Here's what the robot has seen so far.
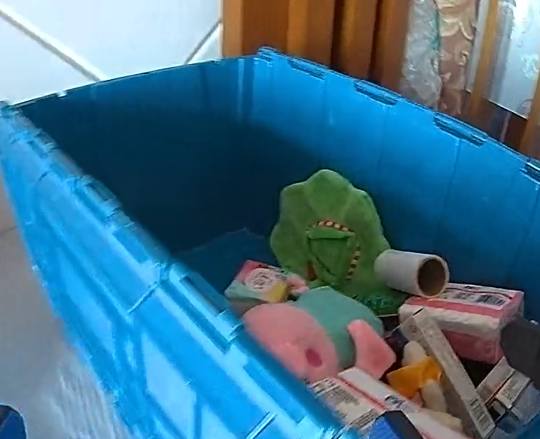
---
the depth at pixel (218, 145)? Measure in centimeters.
It's roughly 67.7 cm from the lens.
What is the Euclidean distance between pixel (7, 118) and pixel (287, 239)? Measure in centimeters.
About 42.3 cm.
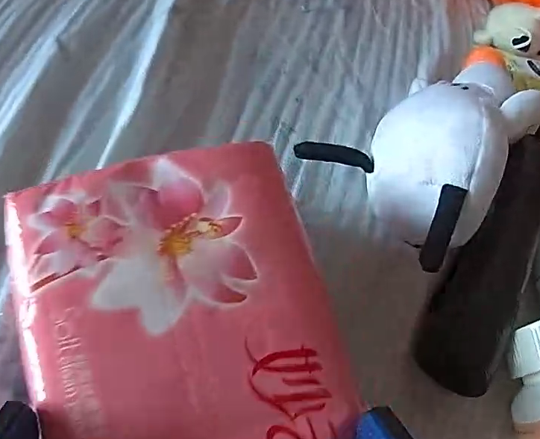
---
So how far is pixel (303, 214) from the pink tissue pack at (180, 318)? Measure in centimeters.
Looks like 9.8 cm.
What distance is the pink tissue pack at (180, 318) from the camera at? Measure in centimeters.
Roughly 11.1 cm from the viewpoint.
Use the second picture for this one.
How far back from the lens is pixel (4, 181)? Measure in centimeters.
The depth is 17.1 cm.
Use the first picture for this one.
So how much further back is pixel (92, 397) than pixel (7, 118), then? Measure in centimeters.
About 8.3 cm further away.
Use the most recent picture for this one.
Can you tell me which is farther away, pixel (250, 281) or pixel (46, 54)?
Probably pixel (46, 54).
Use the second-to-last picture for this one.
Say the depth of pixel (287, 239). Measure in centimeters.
I'd say 67.9 cm.
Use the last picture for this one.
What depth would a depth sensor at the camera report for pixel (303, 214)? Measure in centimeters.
Around 19.8 cm.
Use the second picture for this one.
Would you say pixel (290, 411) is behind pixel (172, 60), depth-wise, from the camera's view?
no
